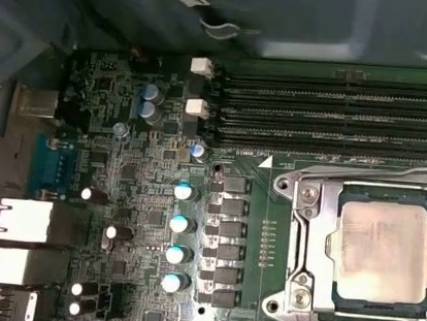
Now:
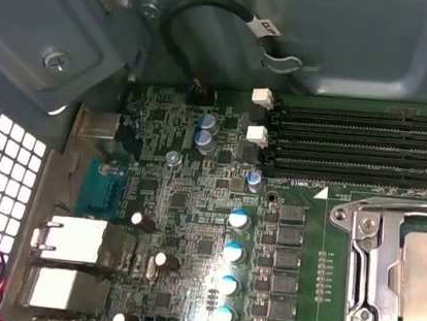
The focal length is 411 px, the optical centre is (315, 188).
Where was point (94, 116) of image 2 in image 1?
[32, 93]
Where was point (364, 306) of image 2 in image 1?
[303, 271]
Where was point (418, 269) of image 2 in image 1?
[354, 237]
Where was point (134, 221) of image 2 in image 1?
[84, 196]
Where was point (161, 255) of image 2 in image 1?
[111, 229]
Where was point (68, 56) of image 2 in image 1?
out of view
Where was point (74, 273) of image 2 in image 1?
[27, 251]
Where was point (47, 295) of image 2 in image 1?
[4, 273]
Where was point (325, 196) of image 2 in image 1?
[269, 165]
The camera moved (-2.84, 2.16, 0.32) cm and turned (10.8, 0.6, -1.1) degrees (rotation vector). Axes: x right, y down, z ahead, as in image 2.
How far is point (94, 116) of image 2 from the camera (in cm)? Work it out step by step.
Same point in image 1: (32, 93)
Lens distortion: too large to triangulate
Estimated depth ≈ 17.6 cm
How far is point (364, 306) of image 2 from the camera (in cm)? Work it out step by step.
Same point in image 1: (303, 271)
Lens distortion: small
Without the rotation = (303, 271) rotated by (-10.8, -0.6, 1.1) degrees = (295, 356)
Disparity in x = 295 - 364 = -69 px
Pixels from centre = 295 - 315 = -20 px
Depth = (focal length × move right - pixels from centre × move ahead) / disparity = (411 × (-2.84) - (-20) × 0.32) / (-69) = (-1167.24 - (-6.4)) / (-69) = -1160.84 / (-69) = 16.8 cm
